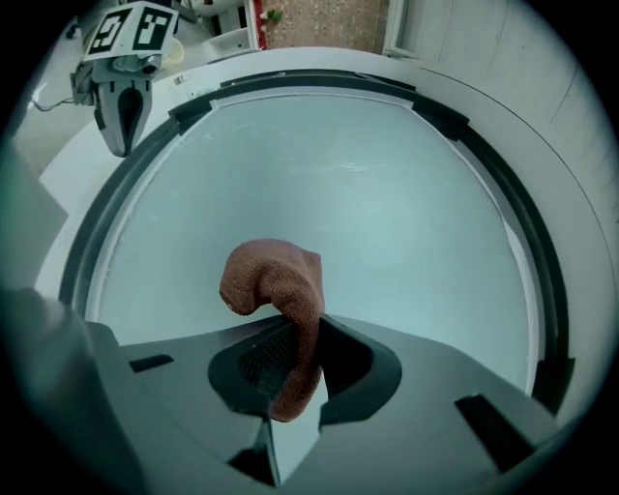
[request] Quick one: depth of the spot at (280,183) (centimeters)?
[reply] approx. 27.4 cm
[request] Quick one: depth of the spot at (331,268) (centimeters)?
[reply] approx. 20.1 cm
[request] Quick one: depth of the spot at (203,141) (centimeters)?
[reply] approx. 39.9 cm
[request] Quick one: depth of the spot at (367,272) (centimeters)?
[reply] approx. 19.8 cm
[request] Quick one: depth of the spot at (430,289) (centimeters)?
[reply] approx. 18.3 cm
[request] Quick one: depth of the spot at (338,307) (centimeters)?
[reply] approx. 17.8 cm
